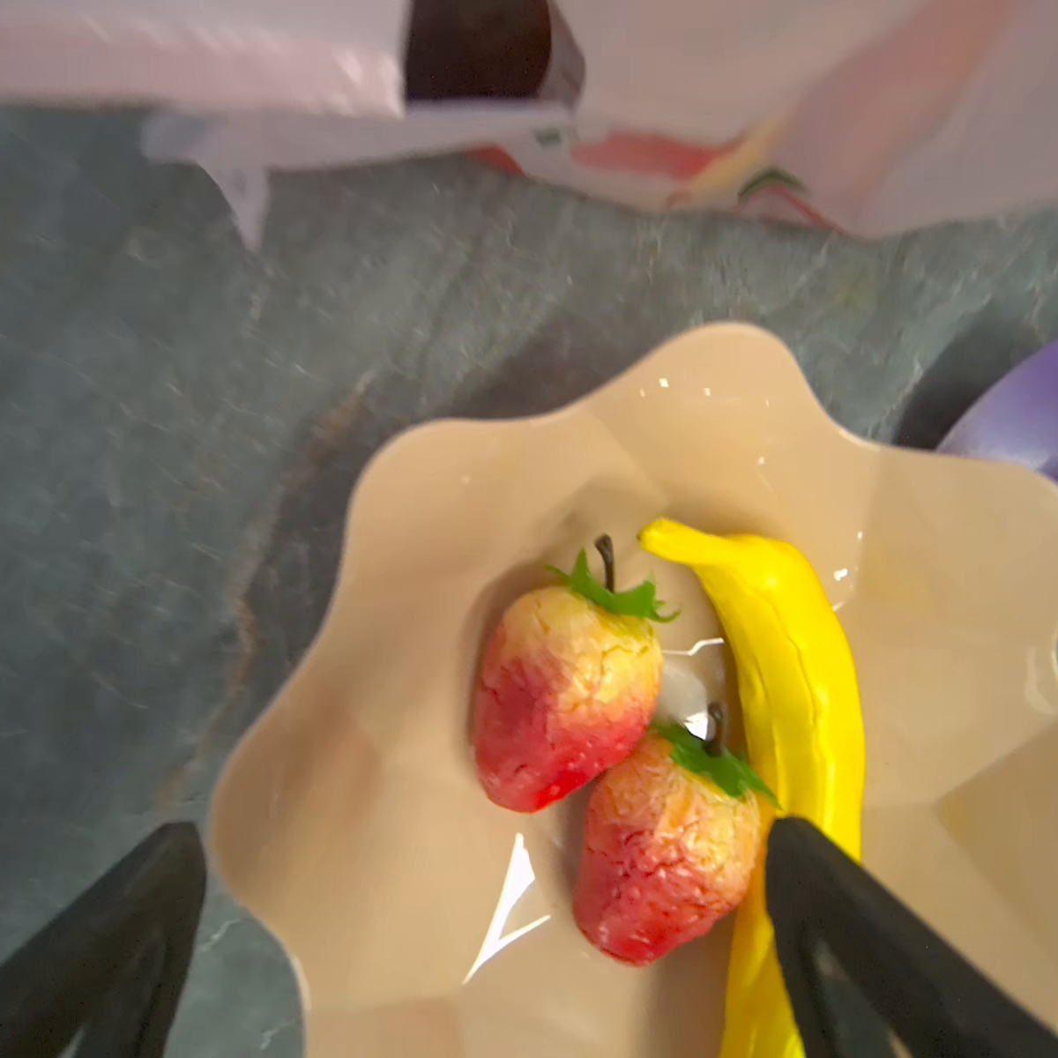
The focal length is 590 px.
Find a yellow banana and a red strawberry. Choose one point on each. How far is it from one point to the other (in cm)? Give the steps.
Yellow banana: at (802, 721), depth ≈ 15.9 cm
Red strawberry: at (573, 659), depth ≈ 16.3 cm
Difference across the image ≈ 6.2 cm
Depth difference = 16.3 - 15.9 = 0.4 cm
Straight-line distance = √(difference across the image² + depth difference²) = √(6.2² + 0.4²) = 6.2 cm
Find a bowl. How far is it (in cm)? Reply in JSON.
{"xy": [408, 887], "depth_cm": 18.4}
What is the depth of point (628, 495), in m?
0.192
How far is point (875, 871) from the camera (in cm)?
18.6
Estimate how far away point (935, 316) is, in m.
0.231
